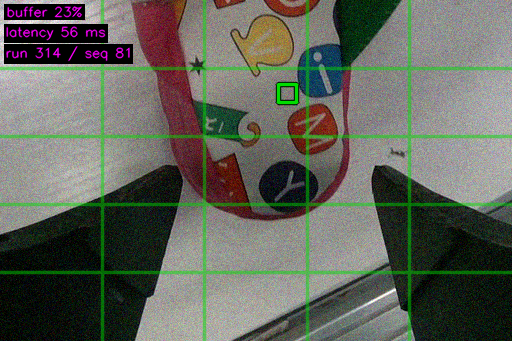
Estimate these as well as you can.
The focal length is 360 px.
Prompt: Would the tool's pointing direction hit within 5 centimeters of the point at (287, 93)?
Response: yes

